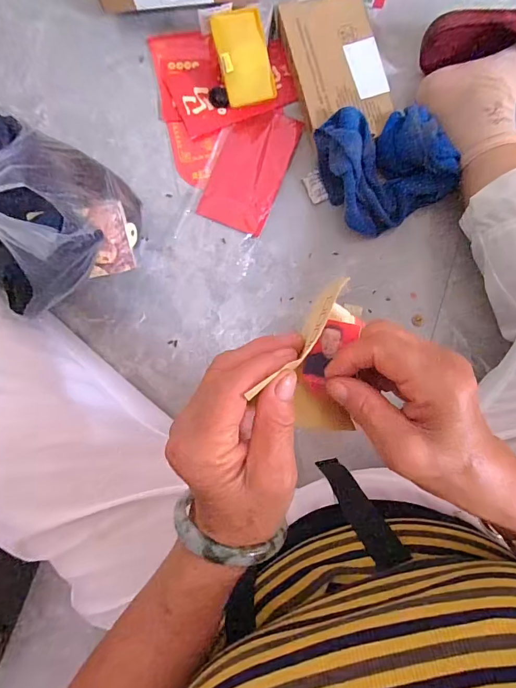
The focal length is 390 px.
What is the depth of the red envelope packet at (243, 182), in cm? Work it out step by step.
Edges: (280, 111), (231, 229)
Actual size ≈ 16.8 cm
Size in the image = √((280 − 231)² + (229 − 111)²) = 128 px
Distance from the camera = focal length × actual size / size in the image = 390 × 16.8 / 128 = 51.2 cm
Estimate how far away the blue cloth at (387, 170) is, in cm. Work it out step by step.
Edges: (327, 197), (442, 129)
Actual size ≈ 17.0 cm
Size in the image = √((442 − 327)² + (197 − 129)²) = 134 px
Distance from the camera = focal length × actual size / size in the image = 390 × 17.0 / 134 = 49.5 cm
